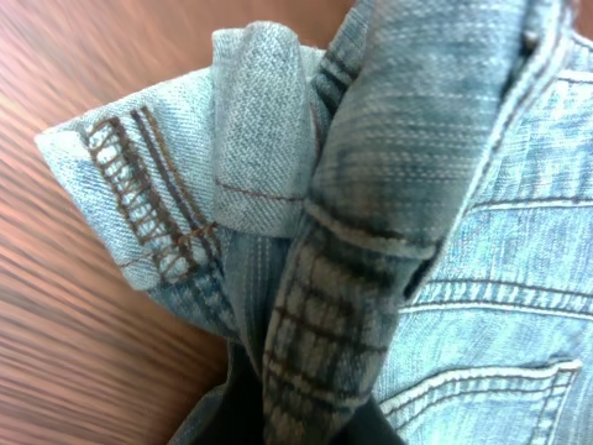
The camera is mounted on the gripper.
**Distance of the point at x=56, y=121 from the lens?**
0.104 m

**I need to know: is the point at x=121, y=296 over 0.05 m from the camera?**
Yes

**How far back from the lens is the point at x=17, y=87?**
0.100 m

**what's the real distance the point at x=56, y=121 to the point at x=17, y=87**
0.011 m

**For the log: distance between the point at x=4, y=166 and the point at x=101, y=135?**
0.026 m

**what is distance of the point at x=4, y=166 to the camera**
0.101 m

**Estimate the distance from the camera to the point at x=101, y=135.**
0.099 m

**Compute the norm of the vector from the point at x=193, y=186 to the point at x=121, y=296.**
0.042 m

